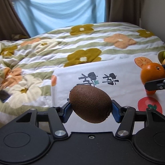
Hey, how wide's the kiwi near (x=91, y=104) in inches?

2.3 inches.

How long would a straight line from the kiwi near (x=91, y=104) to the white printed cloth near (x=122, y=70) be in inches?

10.6 inches.

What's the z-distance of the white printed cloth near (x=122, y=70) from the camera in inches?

14.3 inches.

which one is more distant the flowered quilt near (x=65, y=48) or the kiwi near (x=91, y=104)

The flowered quilt.

